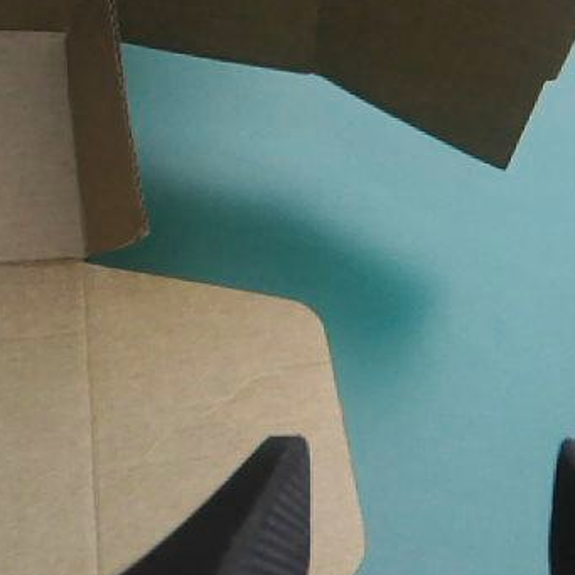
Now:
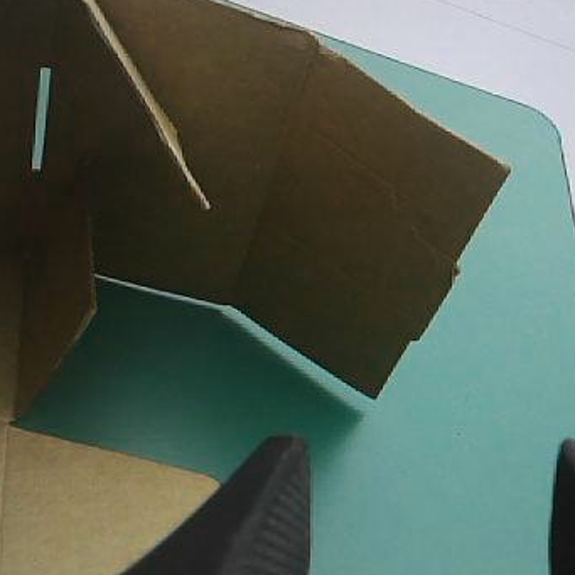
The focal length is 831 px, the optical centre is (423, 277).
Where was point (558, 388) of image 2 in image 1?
out of view
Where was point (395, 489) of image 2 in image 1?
out of view
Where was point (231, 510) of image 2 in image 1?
on the gripper
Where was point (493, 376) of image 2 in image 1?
out of view
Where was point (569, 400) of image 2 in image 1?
out of view
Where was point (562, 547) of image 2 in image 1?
on the gripper
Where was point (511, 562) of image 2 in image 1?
out of view
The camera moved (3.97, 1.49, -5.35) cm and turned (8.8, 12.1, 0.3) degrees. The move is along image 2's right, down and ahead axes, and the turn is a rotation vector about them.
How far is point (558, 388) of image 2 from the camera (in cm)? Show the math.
In image 1: out of view, so can't triangulate
Depth ≈ 50.6 cm
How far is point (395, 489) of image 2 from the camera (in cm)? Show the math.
In image 1: out of view, so can't triangulate
Depth ≈ 42.1 cm
